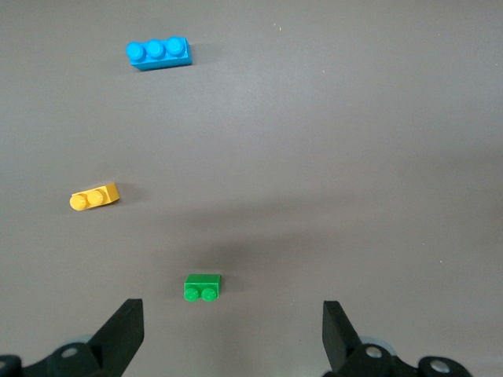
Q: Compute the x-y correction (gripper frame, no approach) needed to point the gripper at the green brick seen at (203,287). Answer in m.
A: left by 0.083; down by 0.145
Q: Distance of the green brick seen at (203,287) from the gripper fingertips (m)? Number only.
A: 0.414
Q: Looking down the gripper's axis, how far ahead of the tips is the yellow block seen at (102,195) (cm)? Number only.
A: 35.7
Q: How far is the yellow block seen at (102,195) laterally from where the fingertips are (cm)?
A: left by 24.9
